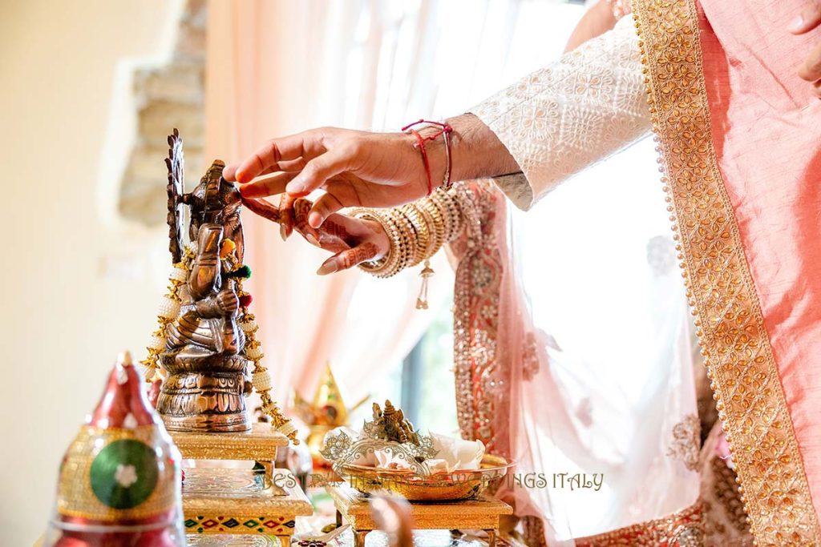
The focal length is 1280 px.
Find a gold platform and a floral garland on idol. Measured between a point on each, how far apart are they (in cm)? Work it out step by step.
Gold platform: pixel (241, 502), depth ~ 114.7 cm
Floral garland on idol: pixel (243, 323), depth ~ 124.7 cm
Gap across the image ~ 15.7 cm
Depth gap = 124.7 - 114.7 = 10.0 cm
Straight-line distance = sqrt(gap across the image**2 + depth gap**2) = sqrt(15.7**2 + 10.0**2) = 18.6 cm
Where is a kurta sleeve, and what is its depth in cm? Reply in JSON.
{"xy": [571, 112], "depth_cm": 124.9}
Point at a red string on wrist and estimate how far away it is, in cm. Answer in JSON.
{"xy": [424, 151], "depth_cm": 122.5}
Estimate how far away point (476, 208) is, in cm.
152.5
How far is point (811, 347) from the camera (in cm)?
115.6
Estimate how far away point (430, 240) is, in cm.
146.6
